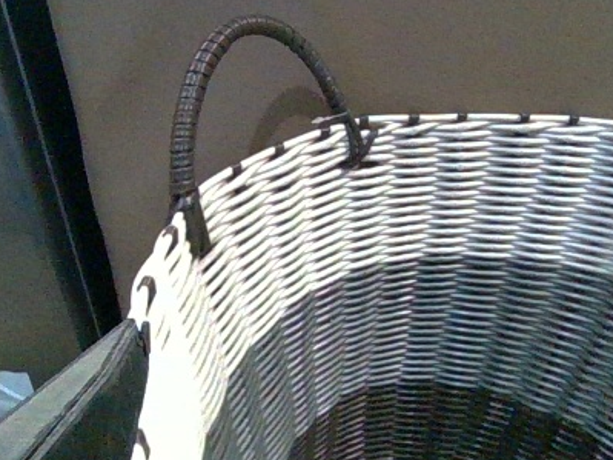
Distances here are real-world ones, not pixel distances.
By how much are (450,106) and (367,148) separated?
49mm

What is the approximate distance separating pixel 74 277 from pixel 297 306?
5.32 inches

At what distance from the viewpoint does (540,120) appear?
321 mm

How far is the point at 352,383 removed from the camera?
0.461 m

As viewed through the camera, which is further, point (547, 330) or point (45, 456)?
point (547, 330)

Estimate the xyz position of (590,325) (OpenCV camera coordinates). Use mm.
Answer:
(186, 62, 396)

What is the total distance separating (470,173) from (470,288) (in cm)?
9.2

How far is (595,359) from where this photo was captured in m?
0.421

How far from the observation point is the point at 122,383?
9.2 centimetres

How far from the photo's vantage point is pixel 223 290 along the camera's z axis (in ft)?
1.044

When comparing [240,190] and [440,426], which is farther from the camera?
[440,426]

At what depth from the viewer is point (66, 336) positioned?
1.311 feet

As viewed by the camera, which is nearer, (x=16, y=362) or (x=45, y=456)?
(x=45, y=456)

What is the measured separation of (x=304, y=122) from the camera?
324 mm

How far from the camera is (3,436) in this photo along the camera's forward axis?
0.241ft

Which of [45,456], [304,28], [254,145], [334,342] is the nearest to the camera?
[45,456]

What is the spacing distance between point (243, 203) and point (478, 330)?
20.7 centimetres

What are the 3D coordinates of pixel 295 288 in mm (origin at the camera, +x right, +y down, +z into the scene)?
(-6, 35, 378)

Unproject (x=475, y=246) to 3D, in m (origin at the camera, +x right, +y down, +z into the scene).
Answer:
(0.106, 0.010, 0.382)

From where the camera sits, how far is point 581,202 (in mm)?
344

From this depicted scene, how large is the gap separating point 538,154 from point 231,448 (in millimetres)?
243

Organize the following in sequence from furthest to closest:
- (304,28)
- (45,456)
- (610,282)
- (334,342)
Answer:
(334,342)
(610,282)
(304,28)
(45,456)

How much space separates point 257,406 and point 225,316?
94 millimetres
